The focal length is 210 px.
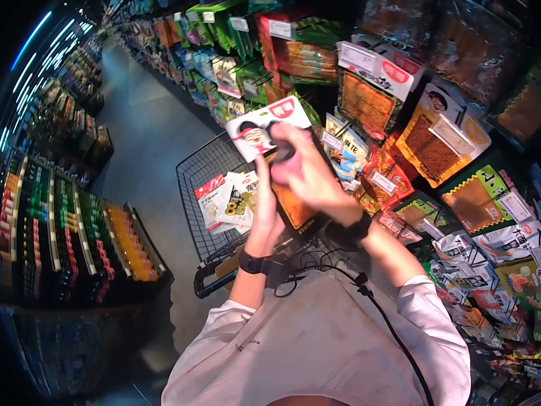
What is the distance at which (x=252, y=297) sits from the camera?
377 mm

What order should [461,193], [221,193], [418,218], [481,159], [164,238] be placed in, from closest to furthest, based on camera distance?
1. [481,159]
2. [461,193]
3. [418,218]
4. [221,193]
5. [164,238]

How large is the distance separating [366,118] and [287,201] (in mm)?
311

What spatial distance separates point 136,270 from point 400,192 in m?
1.77

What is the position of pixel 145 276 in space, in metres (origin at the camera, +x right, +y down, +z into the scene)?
(-1.040, 0.576, 1.390)

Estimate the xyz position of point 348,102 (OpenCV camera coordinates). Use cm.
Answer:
(19.7, -26.6, 47.4)

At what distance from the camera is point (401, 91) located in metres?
0.30

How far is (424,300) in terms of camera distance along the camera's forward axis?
0.24 m

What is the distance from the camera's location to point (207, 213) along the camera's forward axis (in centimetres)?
97.1

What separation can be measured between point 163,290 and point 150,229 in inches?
26.03

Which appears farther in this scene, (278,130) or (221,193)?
(221,193)

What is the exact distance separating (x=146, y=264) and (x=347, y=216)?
173.8 centimetres

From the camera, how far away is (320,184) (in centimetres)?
34.4

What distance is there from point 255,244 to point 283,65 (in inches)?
24.50

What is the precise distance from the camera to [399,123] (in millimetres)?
483

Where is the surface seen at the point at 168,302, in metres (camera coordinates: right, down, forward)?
(-0.967, 0.892, 1.595)

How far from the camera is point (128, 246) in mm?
1469

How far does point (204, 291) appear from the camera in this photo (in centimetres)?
60.6

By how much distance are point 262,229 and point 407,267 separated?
11.23 inches

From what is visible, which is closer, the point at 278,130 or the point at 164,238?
the point at 278,130

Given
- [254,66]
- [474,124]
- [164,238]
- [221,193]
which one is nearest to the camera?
[474,124]

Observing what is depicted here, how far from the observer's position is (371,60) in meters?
0.25

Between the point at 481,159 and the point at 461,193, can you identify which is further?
the point at 461,193
